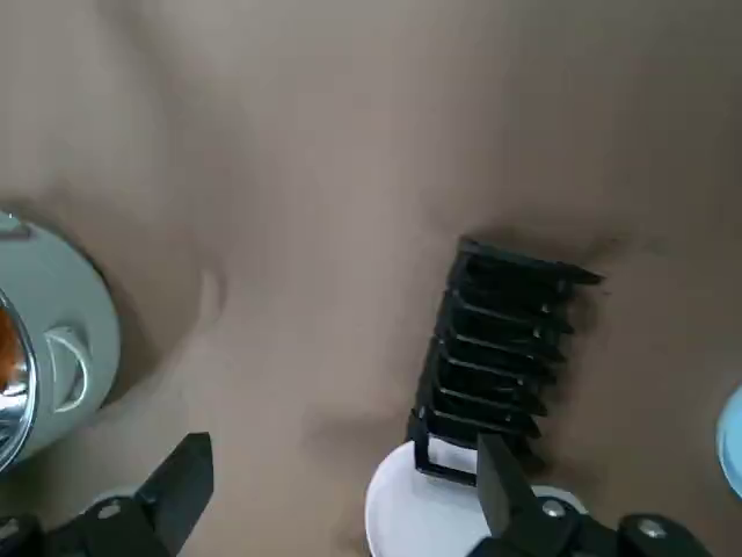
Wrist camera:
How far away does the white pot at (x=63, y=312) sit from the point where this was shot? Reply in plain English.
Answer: The camera is separated from the white pot at (x=63, y=312) by 40.3cm.
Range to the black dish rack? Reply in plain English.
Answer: Seen from the camera, the black dish rack lies at a depth of 44.5cm.
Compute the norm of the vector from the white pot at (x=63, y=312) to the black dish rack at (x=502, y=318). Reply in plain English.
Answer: Measured in 3D, the distance from the white pot at (x=63, y=312) to the black dish rack at (x=502, y=318) is 41.1cm.
